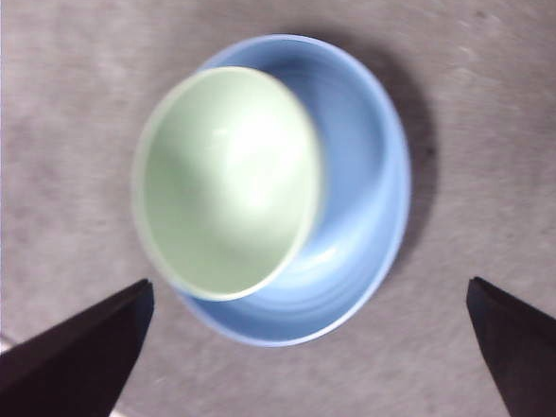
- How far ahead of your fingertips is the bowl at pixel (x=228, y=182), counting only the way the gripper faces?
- Close to 18.9 centimeters.
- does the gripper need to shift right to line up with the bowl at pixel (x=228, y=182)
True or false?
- False
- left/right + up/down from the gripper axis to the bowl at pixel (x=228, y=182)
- The gripper should go 6.1 centimeters left and 3.6 centimeters down.
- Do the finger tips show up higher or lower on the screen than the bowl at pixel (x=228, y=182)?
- In the picture, the finger tips appear lower than the bowl at pixel (x=228, y=182).
